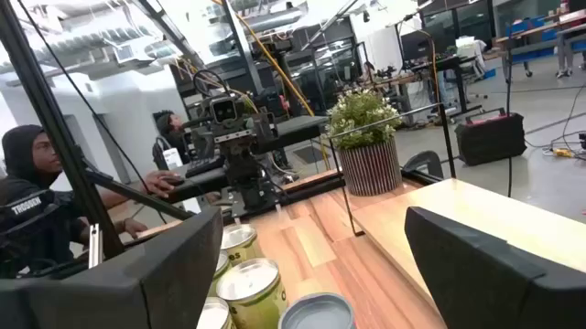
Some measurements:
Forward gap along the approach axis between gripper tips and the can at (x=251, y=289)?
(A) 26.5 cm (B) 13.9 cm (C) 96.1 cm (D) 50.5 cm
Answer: B
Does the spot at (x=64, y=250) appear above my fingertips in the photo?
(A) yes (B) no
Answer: B
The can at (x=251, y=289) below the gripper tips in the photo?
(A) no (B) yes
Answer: B
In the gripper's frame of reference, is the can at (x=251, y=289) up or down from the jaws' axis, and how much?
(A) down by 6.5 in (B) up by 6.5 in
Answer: A
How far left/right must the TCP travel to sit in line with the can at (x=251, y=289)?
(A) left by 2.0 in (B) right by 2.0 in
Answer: A
